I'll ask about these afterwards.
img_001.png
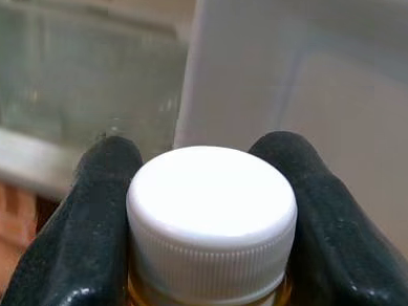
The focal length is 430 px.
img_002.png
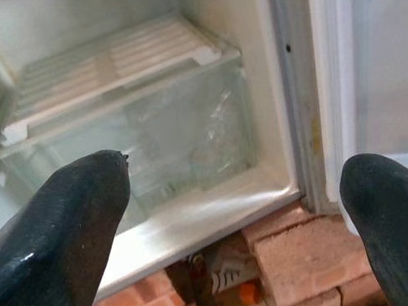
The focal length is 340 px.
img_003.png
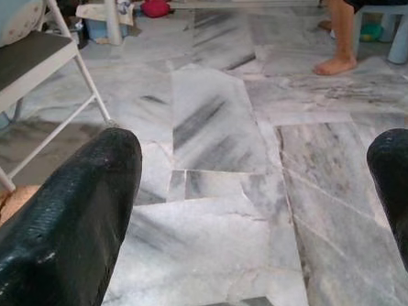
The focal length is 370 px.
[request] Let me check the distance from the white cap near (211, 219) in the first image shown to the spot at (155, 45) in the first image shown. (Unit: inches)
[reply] Somewhere around 19.3 inches.
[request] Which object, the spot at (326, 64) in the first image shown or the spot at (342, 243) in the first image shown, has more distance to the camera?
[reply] The spot at (326, 64) in the first image shown, it's more distant.
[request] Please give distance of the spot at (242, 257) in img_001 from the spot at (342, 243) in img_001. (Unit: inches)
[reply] That's roughly 0.6 inches.
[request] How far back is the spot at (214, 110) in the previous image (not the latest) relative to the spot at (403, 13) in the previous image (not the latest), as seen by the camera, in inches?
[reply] Roughly 9.8 inches farther from the camera.
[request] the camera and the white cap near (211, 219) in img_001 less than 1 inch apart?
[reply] no
